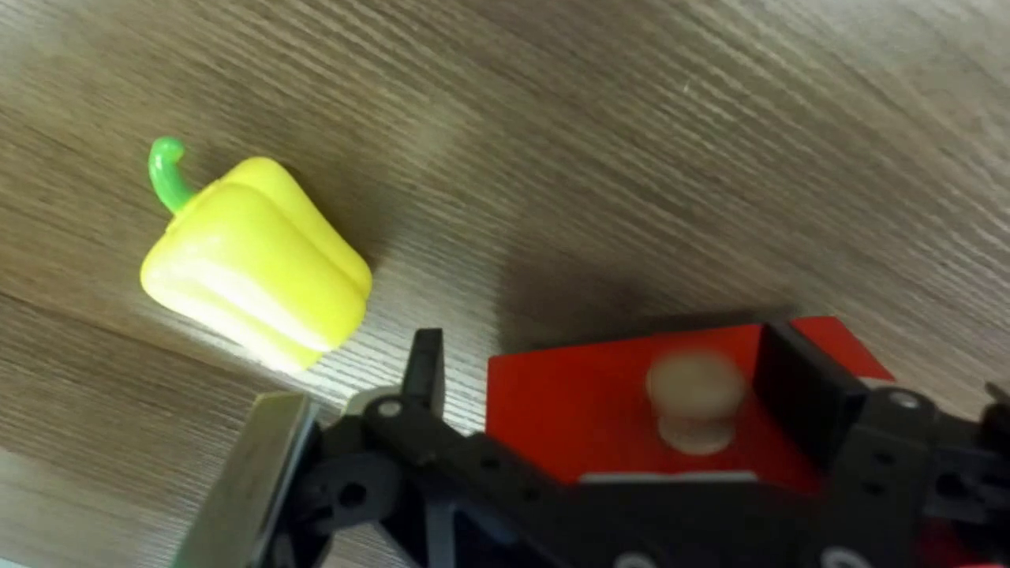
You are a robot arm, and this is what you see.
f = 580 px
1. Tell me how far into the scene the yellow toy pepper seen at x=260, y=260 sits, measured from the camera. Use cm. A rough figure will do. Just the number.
16
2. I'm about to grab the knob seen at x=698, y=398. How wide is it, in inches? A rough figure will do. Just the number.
1
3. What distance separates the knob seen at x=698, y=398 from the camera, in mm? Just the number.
154
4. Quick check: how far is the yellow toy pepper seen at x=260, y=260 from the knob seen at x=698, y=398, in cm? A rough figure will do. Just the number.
12
